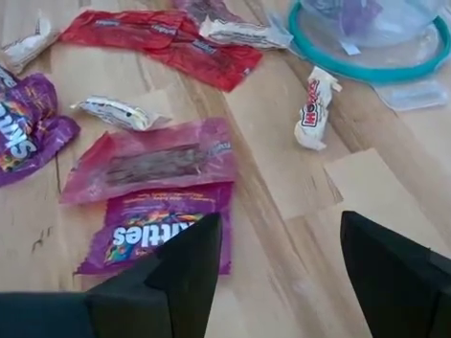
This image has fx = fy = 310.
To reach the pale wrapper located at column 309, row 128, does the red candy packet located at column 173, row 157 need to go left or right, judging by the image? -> right
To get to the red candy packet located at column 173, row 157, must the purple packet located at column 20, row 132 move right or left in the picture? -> right
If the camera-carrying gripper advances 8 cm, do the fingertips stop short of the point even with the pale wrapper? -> yes
